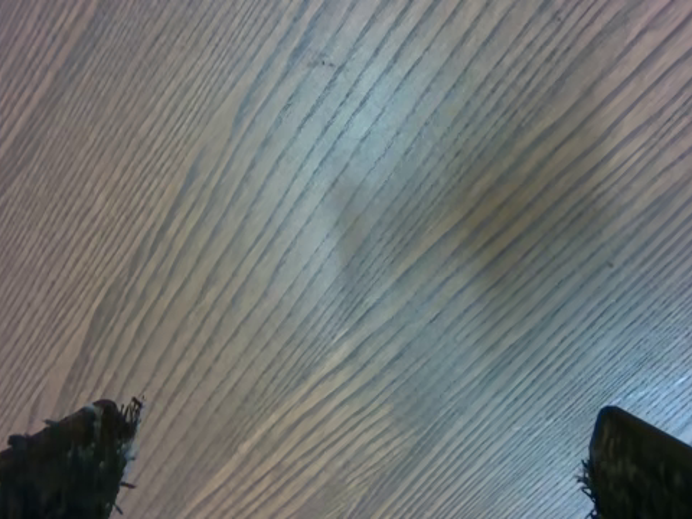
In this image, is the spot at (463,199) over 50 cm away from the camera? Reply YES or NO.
NO
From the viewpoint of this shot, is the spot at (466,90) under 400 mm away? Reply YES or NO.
YES
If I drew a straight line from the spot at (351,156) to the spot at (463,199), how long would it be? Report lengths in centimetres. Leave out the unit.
6.1
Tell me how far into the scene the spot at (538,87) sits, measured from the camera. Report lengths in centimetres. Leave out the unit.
21.4
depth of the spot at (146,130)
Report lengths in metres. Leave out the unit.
0.257
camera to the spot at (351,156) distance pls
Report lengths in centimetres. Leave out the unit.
23.8
